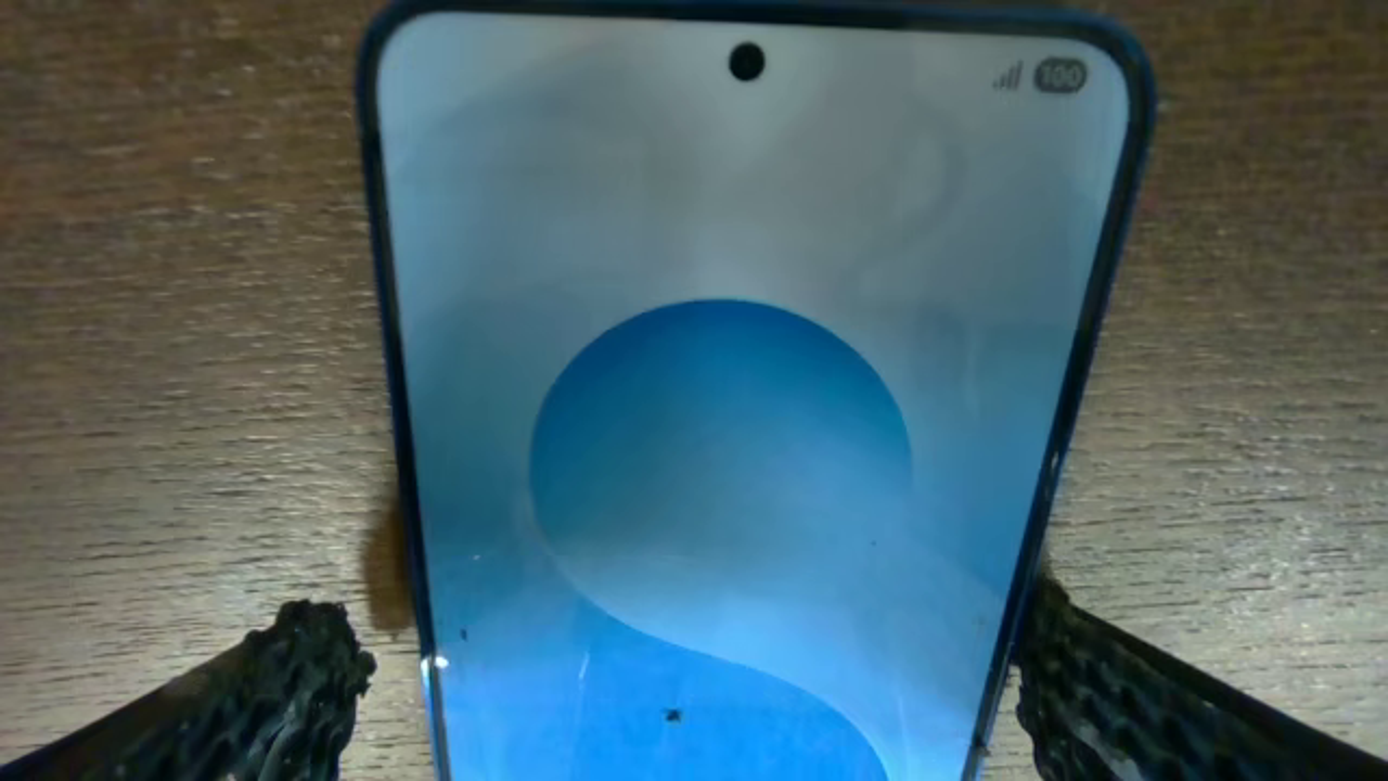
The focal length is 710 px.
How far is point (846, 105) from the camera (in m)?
0.070
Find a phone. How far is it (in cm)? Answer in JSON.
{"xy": [749, 218], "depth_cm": 7.3}
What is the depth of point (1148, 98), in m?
0.073
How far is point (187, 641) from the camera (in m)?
0.105
